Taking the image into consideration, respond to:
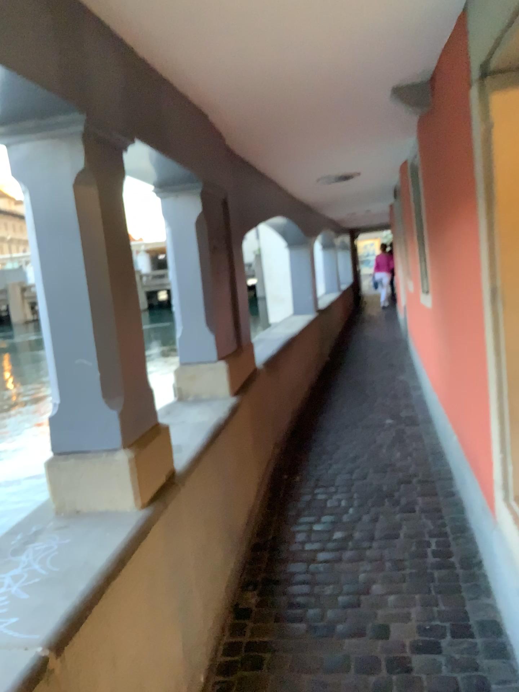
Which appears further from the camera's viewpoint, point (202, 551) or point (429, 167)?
point (429, 167)

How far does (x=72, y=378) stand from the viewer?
1.73 metres

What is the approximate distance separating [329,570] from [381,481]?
1.02 m

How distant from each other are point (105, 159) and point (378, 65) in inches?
49.9

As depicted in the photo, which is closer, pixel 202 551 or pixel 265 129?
pixel 202 551

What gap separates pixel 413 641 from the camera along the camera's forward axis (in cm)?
204

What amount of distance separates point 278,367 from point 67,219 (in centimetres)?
307

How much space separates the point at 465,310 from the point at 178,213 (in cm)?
147

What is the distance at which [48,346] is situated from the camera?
171 cm

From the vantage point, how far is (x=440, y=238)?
8.88 ft

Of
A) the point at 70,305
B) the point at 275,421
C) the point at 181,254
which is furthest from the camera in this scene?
the point at 275,421

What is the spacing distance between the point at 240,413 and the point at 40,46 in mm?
2122

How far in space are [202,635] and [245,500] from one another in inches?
39.6

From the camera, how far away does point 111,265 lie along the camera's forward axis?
1.71m

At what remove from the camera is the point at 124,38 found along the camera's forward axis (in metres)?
1.79

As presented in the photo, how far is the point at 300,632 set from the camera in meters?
2.17

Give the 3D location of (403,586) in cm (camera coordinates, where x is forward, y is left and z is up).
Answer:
(236, -59, -101)

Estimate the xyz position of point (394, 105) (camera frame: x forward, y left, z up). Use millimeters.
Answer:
(2871, -672, 1149)

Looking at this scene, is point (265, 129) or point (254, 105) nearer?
point (254, 105)

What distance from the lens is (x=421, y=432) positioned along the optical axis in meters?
4.26

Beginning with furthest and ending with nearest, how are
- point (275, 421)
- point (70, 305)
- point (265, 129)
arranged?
point (275, 421)
point (265, 129)
point (70, 305)

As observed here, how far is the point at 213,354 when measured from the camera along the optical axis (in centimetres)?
321

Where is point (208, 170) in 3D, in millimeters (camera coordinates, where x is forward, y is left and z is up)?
(3000, 258, 866)
